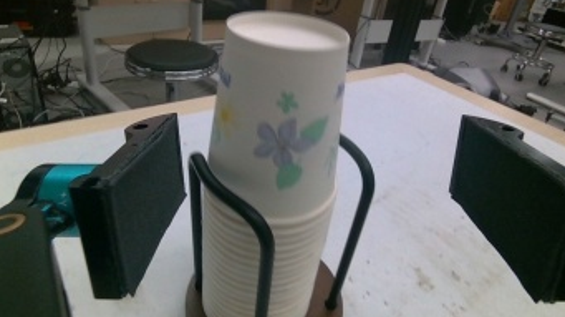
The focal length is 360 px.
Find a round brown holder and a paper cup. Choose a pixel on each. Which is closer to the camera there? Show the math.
Round brown holder: pixel (325, 312), depth ≈ 24.3 cm
Paper cup: pixel (274, 145), depth ≈ 15.0 cm
Depths: 15.0 < 24.3
Closer to the camera: paper cup
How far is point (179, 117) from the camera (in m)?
0.466
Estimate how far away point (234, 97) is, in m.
0.149
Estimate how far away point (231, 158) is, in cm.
15.9
